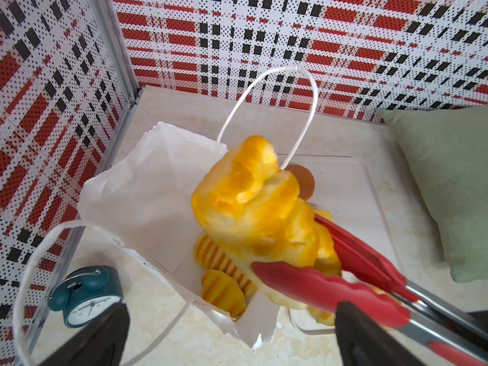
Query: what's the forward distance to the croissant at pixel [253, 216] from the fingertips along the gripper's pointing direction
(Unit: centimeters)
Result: 3.5cm from the fingertips.
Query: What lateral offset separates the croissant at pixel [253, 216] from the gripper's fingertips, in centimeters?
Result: Estimate: 1.3cm to the right.
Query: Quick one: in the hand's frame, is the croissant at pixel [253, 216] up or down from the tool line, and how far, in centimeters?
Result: 2.4cm up relative to the gripper axis.
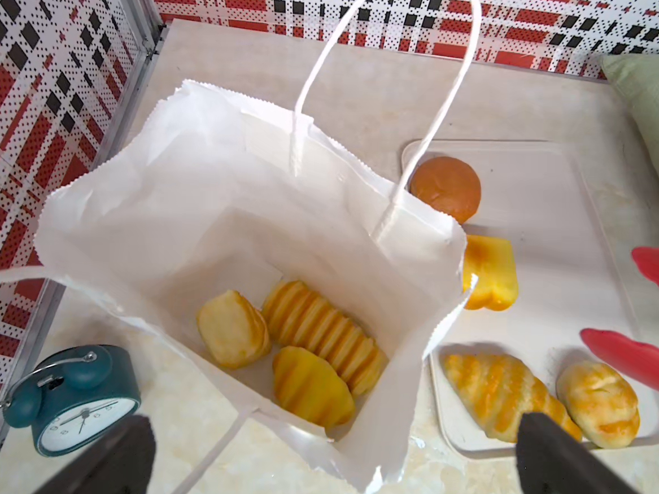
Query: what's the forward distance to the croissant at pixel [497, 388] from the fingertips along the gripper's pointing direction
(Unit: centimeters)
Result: 21.2cm from the fingertips.
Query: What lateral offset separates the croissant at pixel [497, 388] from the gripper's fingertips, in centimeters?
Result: Estimate: 17.0cm to the right.
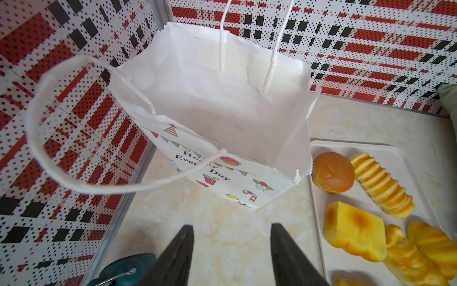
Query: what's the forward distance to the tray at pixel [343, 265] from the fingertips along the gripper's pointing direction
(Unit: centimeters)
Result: 11.7cm from the fingertips.
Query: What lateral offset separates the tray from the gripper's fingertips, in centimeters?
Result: Estimate: 22.5cm to the right.
